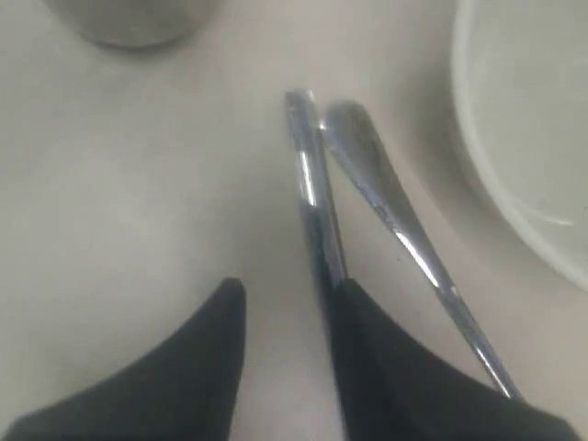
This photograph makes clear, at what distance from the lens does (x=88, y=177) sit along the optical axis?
5.98 inches

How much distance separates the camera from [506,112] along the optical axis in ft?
0.530

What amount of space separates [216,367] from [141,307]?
8.3 cm

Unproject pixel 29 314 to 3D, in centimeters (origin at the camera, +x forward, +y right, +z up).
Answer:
(14.7, -8.4, -3.7)

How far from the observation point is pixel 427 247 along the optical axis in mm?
164

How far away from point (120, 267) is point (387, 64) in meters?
0.118

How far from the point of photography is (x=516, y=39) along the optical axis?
0.160 meters

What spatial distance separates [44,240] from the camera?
0.149m

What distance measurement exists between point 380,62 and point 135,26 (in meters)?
0.085

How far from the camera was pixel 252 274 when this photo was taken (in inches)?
6.17

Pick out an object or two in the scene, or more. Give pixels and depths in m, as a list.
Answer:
- knife handle (307, 175): 0.161 m
- fork handle (387, 202): 0.164 m

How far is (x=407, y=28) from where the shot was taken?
0.170m

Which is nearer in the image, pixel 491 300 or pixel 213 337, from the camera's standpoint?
pixel 213 337

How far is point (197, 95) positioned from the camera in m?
0.159

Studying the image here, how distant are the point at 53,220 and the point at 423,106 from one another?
0.134 meters

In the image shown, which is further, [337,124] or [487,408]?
[337,124]

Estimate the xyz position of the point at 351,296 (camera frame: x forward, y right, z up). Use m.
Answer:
(0.101, 0.013, -0.021)

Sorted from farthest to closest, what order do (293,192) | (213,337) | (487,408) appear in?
(293,192)
(213,337)
(487,408)
